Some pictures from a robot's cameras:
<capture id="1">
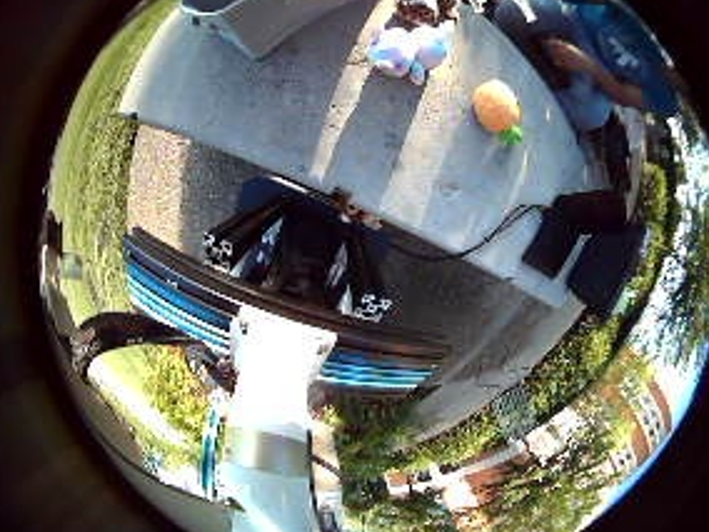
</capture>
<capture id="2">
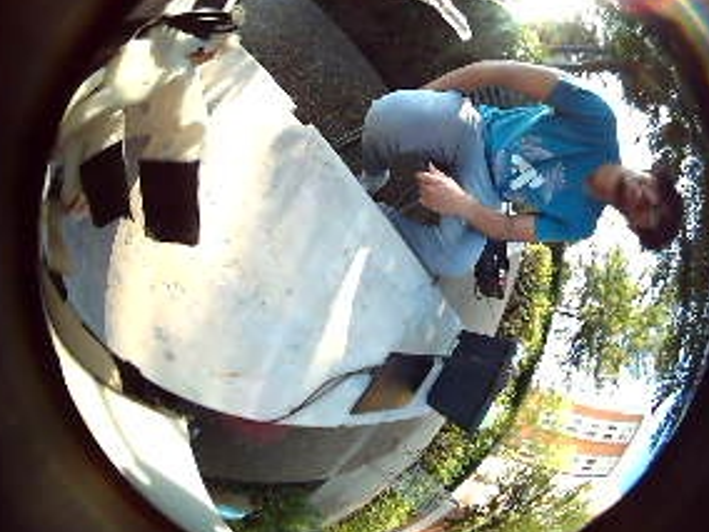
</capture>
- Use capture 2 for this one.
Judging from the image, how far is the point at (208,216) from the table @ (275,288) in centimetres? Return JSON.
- {"estimate_cm": 16.4}
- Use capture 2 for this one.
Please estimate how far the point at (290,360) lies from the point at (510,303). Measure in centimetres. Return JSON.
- {"estimate_cm": 469.7}
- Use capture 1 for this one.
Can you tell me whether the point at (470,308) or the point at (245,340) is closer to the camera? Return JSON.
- {"estimate": "point at (245,340)"}
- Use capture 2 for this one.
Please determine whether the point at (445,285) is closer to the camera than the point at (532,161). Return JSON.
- {"estimate": false}
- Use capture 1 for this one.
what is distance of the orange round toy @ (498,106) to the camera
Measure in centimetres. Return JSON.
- {"estimate_cm": 19.1}
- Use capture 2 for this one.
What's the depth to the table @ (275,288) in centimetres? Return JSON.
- {"estimate_cm": 32.9}
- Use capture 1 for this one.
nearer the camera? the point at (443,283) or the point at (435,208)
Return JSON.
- {"estimate": "point at (435,208)"}
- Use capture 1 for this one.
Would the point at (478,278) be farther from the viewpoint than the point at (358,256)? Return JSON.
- {"estimate": true}
